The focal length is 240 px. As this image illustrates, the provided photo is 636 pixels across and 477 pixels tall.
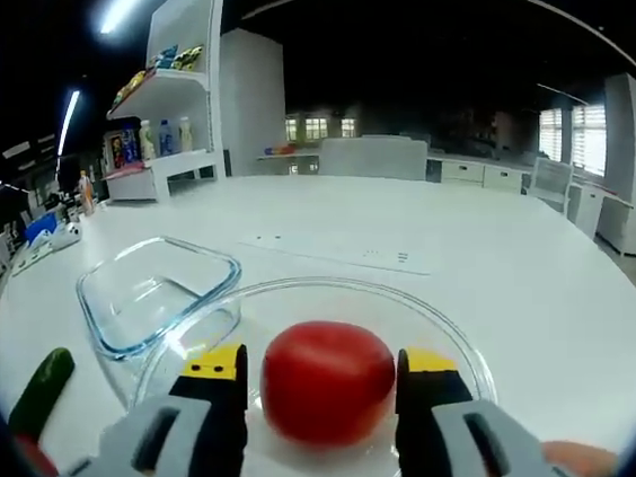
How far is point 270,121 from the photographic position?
3037 millimetres

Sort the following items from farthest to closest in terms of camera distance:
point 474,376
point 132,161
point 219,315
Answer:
point 132,161, point 219,315, point 474,376

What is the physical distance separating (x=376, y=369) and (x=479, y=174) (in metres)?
2.24

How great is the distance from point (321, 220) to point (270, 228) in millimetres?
101

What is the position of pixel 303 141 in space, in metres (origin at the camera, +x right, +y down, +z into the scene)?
(-0.228, -1.548, 3.575)

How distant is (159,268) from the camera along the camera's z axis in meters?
0.31

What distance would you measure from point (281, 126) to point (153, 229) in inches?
129.50

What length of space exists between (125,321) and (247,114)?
3.03 meters

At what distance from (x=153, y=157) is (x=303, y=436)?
1075 millimetres

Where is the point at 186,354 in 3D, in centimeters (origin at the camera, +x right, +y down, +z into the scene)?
(-11.3, 10.0, 16.4)

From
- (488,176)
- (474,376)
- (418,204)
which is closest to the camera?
(474,376)

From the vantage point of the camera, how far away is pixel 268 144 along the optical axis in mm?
3122

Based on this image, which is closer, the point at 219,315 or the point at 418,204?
the point at 219,315

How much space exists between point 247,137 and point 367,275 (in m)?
2.94

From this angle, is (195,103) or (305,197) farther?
(195,103)

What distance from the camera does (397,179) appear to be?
0.82m

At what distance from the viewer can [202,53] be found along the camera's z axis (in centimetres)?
78.1

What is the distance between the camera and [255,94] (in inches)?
104.41

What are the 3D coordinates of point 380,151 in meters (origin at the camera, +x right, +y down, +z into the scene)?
(0.246, -0.342, 0.870)

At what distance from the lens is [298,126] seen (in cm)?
349.7

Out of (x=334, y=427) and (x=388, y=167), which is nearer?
(x=334, y=427)

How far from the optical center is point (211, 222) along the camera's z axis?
48.6cm

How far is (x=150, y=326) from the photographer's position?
19.3cm
